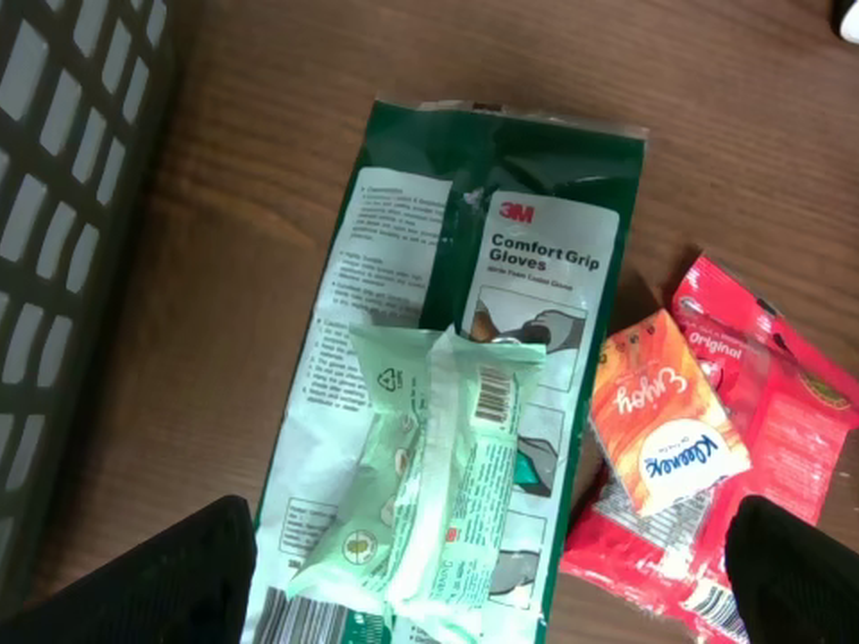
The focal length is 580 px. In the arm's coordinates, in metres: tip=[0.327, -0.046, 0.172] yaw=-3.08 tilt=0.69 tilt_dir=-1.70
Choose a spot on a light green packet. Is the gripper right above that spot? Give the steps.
Light green packet: at (403, 555)
Where the gripper would land: (428, 485)
Gap right in the picture ~ -0.009 m
Gap up in the picture ~ -0.027 m
Picture right, in the arm's axes = (cos(yaw), sin(yaw)) = (cos(-3.08), sin(-3.08)) = (-0.998, -0.062)
Picture up, in the arm's axes = (-sin(yaw), cos(yaw)) = (0.062, -0.998)
Move = gap right * picture right + gap up * picture up = -0.009 * (-0.998, -0.062) + (-0.027) * (0.062, -0.998) = (0.007, 0.028) m
Target = tip + move = (0.327, -0.046) + (0.007, 0.028) = (0.334, -0.018) m
Distance to move = sqrt(0.007**2 + 0.028**2) = 0.029 m
Lined up (within 0.02 m)? 0.029 >= 0.02, so no
